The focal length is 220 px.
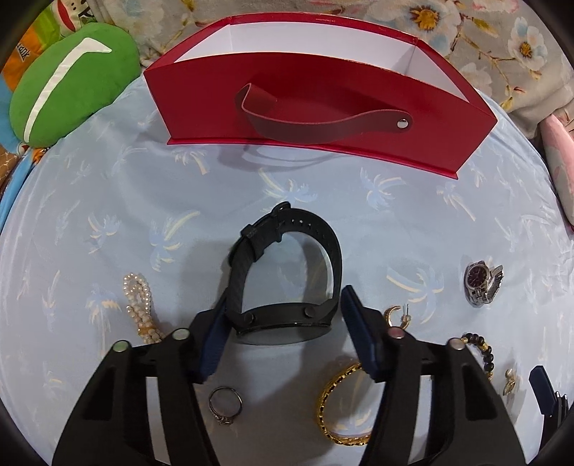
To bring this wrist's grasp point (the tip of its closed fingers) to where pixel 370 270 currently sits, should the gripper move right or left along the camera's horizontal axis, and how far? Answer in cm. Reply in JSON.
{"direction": "right", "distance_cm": 5.6}

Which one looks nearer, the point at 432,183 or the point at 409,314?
the point at 409,314

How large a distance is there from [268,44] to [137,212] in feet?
1.105

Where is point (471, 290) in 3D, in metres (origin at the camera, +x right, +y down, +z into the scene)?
(0.145, 0.046, 0.125)

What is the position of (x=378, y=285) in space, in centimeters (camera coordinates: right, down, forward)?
(5.9, 3.4, 13.3)

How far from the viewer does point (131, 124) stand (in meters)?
0.223

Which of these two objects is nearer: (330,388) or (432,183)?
(330,388)

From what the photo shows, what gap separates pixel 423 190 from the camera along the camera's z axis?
17.7 cm

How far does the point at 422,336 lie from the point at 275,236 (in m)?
0.119

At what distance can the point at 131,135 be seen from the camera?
8.30 inches

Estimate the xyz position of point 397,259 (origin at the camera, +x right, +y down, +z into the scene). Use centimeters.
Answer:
(7.8, 1.9, 14.2)

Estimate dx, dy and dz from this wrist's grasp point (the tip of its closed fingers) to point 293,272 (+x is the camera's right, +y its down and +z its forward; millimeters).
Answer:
(4, -10, 5)

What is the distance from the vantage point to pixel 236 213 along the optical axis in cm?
15.6

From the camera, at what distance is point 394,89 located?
0.125m

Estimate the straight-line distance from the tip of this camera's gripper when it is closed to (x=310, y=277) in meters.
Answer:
0.017

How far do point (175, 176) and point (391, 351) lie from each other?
0.198m

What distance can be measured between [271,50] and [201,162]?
0.896 ft

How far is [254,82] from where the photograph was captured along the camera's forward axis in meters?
0.140

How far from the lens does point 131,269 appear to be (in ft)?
0.427

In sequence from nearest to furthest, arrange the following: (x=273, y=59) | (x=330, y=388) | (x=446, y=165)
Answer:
(x=330, y=388)
(x=273, y=59)
(x=446, y=165)

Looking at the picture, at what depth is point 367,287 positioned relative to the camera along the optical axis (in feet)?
0.433

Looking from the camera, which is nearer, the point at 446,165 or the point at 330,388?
the point at 330,388

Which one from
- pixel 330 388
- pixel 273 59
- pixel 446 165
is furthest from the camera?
pixel 446 165

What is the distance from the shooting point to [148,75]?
124mm

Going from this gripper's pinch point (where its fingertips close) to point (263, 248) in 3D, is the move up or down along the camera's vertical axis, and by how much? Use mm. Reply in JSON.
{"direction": "up", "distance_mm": 25}

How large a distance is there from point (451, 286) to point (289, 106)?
19.1cm

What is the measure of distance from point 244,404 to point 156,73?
0.806ft
